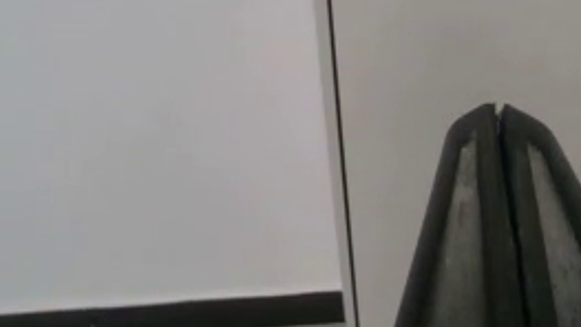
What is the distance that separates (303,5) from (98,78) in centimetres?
21.3

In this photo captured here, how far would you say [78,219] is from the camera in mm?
863

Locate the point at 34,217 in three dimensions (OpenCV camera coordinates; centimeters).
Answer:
(-27.2, 5.9, 86.3)

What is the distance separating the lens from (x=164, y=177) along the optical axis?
2.687ft

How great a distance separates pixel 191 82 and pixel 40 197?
229 millimetres

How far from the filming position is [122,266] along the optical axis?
91.0 centimetres

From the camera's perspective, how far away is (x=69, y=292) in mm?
944

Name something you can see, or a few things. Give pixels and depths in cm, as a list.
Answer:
- cabinet (465, 9): 40.2 cm

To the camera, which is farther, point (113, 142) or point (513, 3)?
point (113, 142)

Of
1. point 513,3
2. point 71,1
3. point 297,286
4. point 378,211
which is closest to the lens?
point 513,3

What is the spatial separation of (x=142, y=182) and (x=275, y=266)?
191mm

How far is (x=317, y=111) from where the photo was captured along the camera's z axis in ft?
2.456

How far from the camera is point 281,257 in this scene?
0.896 metres

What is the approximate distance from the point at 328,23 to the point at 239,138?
381 mm

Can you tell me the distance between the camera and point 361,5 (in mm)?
403

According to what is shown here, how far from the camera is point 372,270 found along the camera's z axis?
0.546m

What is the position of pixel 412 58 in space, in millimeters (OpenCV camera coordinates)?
(72, -62, 424)

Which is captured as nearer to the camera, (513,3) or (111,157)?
(513,3)
